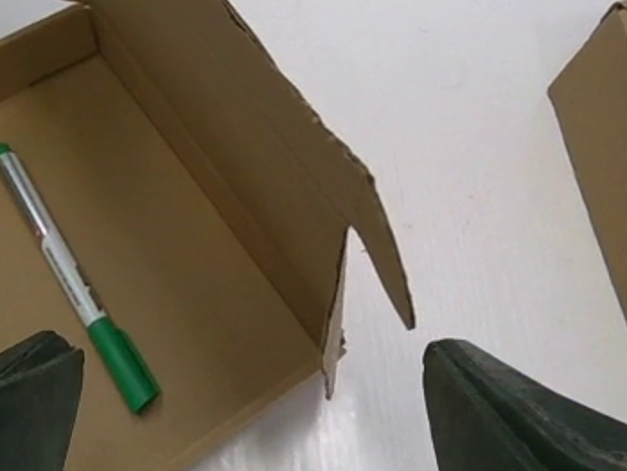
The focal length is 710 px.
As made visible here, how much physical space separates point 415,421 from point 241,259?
0.335 feet

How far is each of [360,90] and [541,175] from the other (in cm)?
9.7

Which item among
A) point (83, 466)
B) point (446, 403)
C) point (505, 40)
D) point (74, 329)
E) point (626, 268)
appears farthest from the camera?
point (505, 40)

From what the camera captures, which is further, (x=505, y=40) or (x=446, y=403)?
(x=505, y=40)

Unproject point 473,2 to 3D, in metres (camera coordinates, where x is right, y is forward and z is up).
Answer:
(0.085, 0.390, 0.124)

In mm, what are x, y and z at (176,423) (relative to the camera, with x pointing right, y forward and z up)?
(-56, 282, -77)

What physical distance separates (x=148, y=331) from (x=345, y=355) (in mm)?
85

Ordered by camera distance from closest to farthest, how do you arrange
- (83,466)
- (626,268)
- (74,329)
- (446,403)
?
(446,403)
(83,466)
(74,329)
(626,268)

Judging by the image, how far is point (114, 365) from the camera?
281 mm

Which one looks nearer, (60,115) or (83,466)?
(83,466)

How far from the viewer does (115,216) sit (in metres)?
0.317

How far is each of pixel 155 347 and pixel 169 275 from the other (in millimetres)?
33

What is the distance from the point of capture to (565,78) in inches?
13.96

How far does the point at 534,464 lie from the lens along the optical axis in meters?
0.095

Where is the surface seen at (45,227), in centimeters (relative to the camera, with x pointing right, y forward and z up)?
(-11.8, 30.3, 0.4)

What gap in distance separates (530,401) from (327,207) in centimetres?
6.9

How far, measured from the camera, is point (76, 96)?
0.341 m

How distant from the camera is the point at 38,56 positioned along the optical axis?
0.329 m

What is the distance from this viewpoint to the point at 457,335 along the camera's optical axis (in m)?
0.312

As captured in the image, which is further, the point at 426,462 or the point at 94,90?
the point at 94,90

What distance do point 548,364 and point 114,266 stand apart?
0.195m

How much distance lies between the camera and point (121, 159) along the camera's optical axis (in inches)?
12.97

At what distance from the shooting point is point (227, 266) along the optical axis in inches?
12.31
